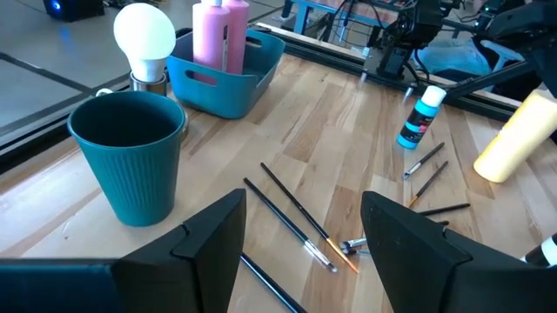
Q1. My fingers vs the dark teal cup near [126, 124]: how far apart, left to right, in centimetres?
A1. 15.0 to the left

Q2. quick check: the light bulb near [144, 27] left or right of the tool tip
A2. left

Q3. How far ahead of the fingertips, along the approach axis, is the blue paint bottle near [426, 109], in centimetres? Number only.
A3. 31.9

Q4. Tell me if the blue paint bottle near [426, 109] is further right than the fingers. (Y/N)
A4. Y

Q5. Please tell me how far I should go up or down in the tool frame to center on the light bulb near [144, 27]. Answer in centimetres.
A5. 8.3 up

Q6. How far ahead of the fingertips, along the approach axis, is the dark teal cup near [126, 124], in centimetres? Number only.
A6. 15.3

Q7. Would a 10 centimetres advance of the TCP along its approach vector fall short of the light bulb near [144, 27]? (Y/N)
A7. Y

